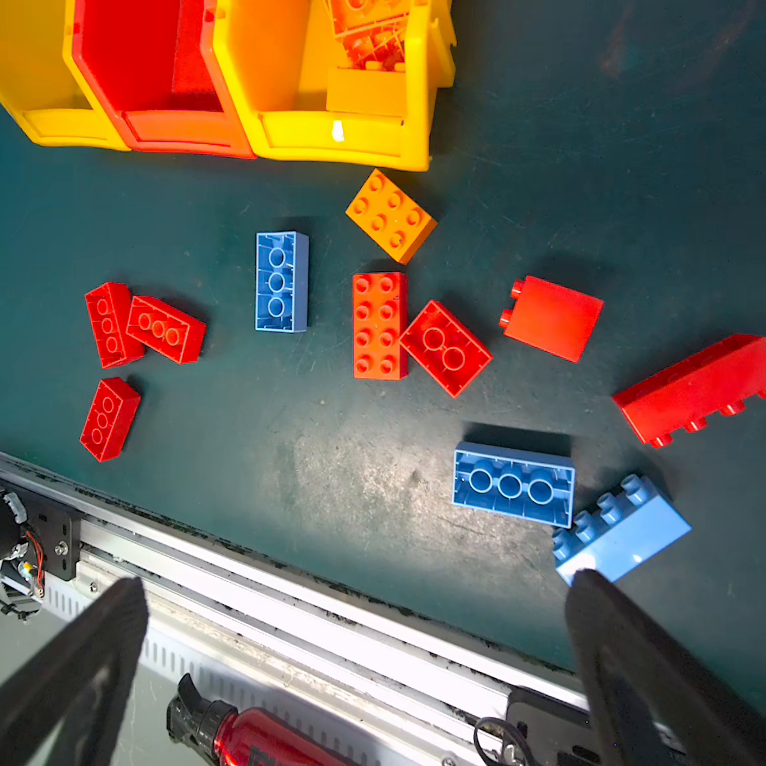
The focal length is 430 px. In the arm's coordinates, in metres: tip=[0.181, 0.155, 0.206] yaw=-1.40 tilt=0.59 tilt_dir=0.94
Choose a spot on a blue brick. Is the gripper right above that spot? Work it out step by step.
Blue brick: at (634, 525)
Spot straight below the gripper: (465, 424)
Gap right in the image ≈ 0.085 m
Gap up in the image ≈ -0.034 m
Image right, in the arm's axes = (cos(yaw), sin(yaw)) = (cos(-1.40), sin(-1.40)) = (0.170, -0.985)
Image up, in the arm's axes = (-sin(yaw), cos(yaw)) = (0.985, 0.170)
Move = gap right × image right + gap up × image up = 0.085 × (0.170, -0.985) + (-0.034) × (0.985, 0.170) = (-0.019, -0.090) m
Goal = tip + move = (0.181, 0.155) + (-0.019, -0.090) = (0.162, 0.065) m
Length of the move = √((-0.019)² + (-0.090)²) = 0.092 m
Lined up (within 0.02 m)? 0.092 ≥ 0.02, so no
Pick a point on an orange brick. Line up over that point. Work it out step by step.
Orange brick: at (387, 214)
Spot straight below the gripper: (465, 424)
Gap right in the image ≈ -0.046 m
Gap up in the image ≈ 0.124 m
Image right, in the arm's axes = (cos(yaw), sin(yaw)) = (cos(-1.40), sin(-1.40)) = (0.170, -0.985)
Image up, in the arm's axes = (-sin(yaw), cos(yaw)) = (0.985, 0.170)
Move = gap right × image right + gap up × image up = -0.046 × (0.170, -0.985) + 0.124 × (0.985, 0.170) = (0.114, 0.066) m
Goal = tip + move = (0.181, 0.155) + (0.114, 0.066) = (0.295, 0.221) m
Length of the move = √(0.114² + 0.066²) = 0.132 m
Lined up before the move (within 0.02 m)? 0.132 ≥ 0.02, so no
